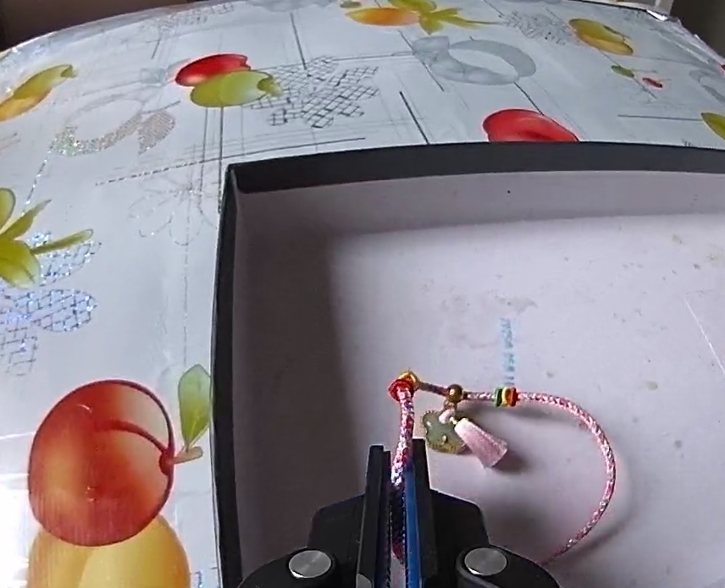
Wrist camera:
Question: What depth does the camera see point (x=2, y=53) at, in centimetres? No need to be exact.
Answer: 39 cm

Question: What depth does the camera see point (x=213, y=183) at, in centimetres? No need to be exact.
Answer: 24 cm

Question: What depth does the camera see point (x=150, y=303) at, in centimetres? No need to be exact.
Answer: 19 cm

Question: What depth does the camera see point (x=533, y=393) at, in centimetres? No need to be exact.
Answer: 16 cm

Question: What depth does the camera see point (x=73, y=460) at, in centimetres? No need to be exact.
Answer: 15 cm

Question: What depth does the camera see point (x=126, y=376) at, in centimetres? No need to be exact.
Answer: 17 cm

